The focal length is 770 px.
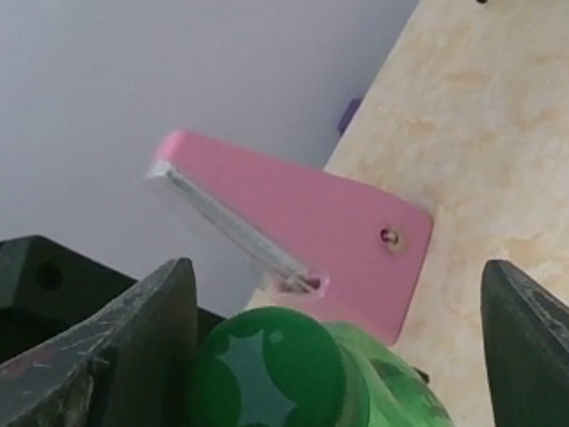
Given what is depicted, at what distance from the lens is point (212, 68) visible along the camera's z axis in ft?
2.577

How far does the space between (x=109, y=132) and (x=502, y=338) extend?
0.672m

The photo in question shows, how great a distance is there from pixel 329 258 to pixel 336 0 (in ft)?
1.290

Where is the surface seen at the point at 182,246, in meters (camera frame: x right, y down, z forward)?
(-0.102, 0.032, 0.803)

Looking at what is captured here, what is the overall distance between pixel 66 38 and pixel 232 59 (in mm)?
161

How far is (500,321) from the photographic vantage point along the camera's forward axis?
12.4cm

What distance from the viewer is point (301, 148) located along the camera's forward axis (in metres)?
0.835

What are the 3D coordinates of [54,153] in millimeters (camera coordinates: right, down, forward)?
(-213, -57, 742)

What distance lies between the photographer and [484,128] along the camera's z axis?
578 millimetres

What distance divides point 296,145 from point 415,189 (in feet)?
0.783

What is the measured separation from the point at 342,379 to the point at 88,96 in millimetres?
660

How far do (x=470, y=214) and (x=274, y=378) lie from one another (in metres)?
0.437

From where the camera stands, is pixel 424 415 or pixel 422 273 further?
pixel 422 273

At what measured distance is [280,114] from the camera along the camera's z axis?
820mm

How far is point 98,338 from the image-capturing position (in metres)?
0.105

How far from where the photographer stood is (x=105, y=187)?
0.765 m

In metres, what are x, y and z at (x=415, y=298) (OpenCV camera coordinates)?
(0.095, 0.060, 0.550)

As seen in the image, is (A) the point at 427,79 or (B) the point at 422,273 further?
(A) the point at 427,79

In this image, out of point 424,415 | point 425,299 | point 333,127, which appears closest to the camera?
point 424,415

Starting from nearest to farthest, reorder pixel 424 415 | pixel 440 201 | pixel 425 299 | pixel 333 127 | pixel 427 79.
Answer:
1. pixel 424 415
2. pixel 425 299
3. pixel 440 201
4. pixel 427 79
5. pixel 333 127

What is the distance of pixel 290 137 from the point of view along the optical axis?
82.9 cm

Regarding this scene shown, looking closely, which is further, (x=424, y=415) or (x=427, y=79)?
(x=427, y=79)

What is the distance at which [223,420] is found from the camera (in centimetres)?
12.9
